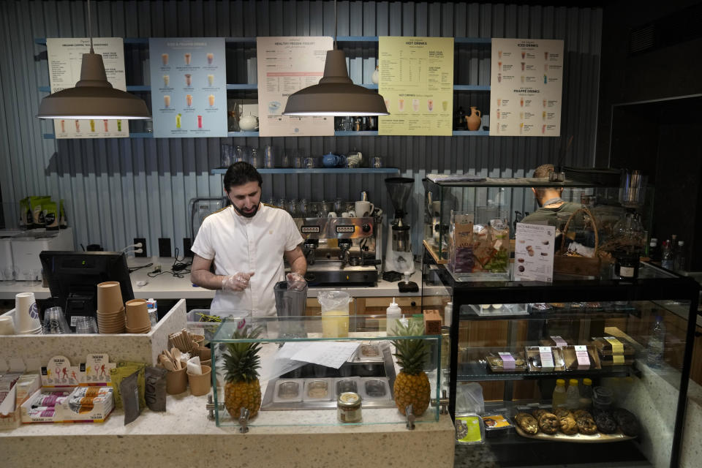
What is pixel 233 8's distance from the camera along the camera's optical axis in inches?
168

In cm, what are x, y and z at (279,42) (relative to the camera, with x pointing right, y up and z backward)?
(-52, 139, -399)

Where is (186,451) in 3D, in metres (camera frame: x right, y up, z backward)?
(-0.55, -0.73, -1.84)

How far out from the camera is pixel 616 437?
2.27 meters

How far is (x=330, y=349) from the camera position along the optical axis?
2.03 metres

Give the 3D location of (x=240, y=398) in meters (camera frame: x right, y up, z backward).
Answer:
(-0.37, -0.55, -1.83)

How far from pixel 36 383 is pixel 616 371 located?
7.46ft

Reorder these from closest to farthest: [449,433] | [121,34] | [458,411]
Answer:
[449,433]
[458,411]
[121,34]

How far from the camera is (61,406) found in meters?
1.89

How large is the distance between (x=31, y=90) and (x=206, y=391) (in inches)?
137

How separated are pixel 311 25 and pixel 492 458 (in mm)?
3398

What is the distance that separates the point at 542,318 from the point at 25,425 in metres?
1.98

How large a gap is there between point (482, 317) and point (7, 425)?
176 centimetres

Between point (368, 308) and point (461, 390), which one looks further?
point (368, 308)

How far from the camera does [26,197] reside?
446 centimetres

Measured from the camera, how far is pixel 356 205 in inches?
166

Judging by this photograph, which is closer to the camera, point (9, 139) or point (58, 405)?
point (58, 405)

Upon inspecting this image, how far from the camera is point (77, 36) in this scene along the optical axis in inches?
167

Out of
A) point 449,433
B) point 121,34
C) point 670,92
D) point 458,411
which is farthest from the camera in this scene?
point 121,34

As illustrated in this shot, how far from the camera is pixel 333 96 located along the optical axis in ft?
7.13

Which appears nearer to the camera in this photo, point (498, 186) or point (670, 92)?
point (498, 186)

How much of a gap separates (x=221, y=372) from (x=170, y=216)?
2.94 meters

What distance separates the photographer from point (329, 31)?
169 inches
